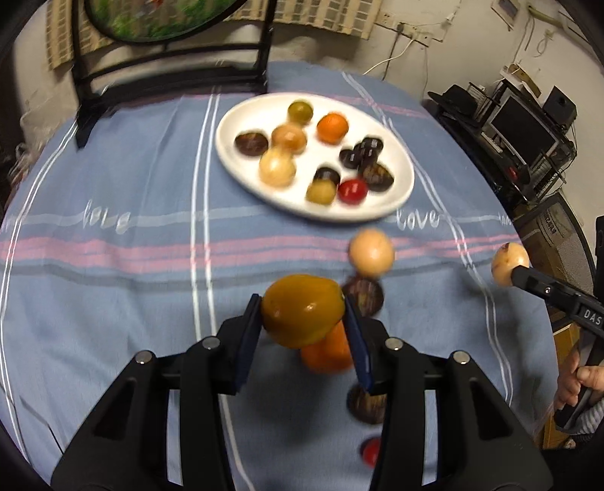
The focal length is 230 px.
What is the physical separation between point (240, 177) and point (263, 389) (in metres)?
0.18

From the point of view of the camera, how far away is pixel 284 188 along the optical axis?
23.5 cm

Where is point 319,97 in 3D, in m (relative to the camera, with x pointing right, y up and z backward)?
(0.029, 0.245, -0.329)

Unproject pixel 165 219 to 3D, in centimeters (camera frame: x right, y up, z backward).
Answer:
(-13.6, 2.6, -20.3)

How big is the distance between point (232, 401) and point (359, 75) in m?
0.69

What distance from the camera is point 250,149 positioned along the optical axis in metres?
0.24

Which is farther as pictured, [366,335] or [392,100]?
[392,100]

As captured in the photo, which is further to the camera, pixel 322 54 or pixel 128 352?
pixel 322 54

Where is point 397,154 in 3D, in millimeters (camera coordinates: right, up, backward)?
(138, 131, -299)

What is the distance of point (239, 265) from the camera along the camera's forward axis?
0.20m

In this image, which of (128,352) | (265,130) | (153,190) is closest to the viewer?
(128,352)

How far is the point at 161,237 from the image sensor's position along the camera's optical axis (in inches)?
7.61

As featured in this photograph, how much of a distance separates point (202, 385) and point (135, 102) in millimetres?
473

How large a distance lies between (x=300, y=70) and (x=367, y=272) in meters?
0.49

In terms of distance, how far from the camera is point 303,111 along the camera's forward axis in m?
0.29

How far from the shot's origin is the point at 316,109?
33.2 cm

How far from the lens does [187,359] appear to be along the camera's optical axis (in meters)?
0.07

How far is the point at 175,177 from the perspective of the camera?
0.23 meters

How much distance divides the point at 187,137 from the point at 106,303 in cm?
23.2

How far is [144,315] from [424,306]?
0.26 m

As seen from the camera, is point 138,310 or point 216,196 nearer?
point 138,310

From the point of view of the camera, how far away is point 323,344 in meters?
0.15

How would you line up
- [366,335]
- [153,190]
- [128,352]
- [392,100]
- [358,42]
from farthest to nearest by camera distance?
[358,42] > [392,100] > [153,190] > [128,352] > [366,335]
